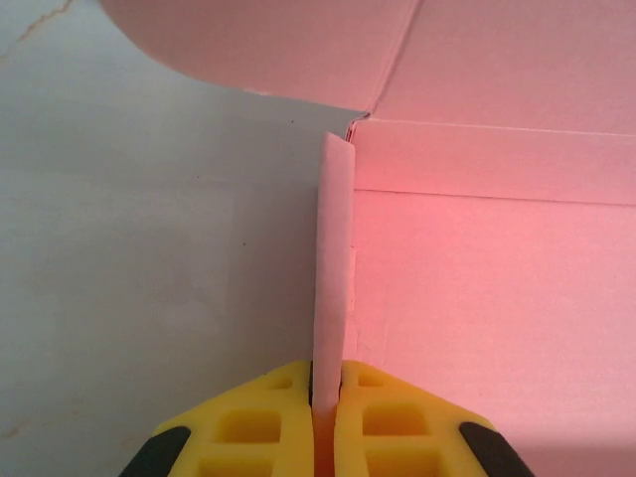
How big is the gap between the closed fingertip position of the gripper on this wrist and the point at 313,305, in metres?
0.023

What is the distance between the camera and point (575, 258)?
0.394 ft

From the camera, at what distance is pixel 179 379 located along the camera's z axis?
9.3 cm

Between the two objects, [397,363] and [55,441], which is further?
[397,363]

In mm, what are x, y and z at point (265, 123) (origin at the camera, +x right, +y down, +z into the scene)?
(-14, -31, 107)

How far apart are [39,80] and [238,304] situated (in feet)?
0.221

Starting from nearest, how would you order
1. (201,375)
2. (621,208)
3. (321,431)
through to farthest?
(321,431)
(201,375)
(621,208)

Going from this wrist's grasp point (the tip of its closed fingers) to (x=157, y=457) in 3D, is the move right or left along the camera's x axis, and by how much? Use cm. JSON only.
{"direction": "left", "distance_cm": 2.5}

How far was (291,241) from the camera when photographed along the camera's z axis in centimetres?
10.8

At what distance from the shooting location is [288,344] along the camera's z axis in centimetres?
10.6

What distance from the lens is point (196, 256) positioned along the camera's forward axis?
0.097 meters

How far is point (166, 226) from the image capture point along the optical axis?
0.309 feet

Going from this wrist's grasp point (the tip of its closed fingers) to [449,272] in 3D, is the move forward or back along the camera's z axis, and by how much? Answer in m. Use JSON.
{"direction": "forward", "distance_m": 0.022}

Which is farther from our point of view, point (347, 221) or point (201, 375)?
point (201, 375)

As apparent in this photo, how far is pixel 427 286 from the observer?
114 mm

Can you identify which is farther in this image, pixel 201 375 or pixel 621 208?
pixel 621 208

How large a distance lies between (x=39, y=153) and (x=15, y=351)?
4.2 centimetres

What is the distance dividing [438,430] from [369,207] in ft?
0.218

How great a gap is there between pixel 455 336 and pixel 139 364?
0.085 m

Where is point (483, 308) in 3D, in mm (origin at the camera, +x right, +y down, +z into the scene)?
(49, 21, 116)

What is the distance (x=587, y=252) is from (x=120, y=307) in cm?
13.3

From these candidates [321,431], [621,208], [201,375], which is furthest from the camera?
[621,208]

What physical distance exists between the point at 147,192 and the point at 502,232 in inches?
3.96

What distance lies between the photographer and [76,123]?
0.286 feet

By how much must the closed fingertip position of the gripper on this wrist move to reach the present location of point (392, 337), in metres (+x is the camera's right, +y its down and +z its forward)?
(0.019, -0.006, 0.018)

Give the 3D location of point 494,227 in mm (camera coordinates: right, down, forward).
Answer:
(53, -3, 118)

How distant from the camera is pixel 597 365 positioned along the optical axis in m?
0.117
